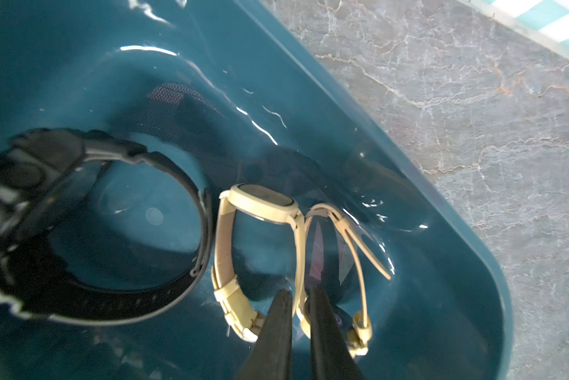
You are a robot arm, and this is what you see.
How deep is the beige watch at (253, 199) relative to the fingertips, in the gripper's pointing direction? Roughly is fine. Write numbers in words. Two centimetres.
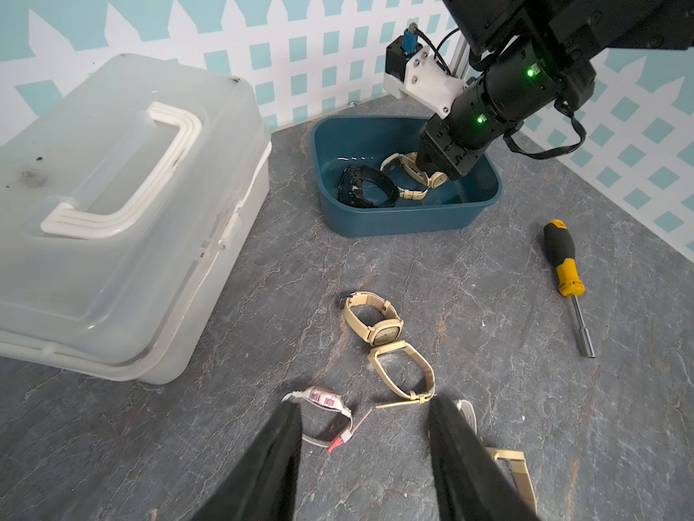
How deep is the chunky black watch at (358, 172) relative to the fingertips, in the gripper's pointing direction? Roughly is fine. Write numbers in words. Thirty-two centimetres.
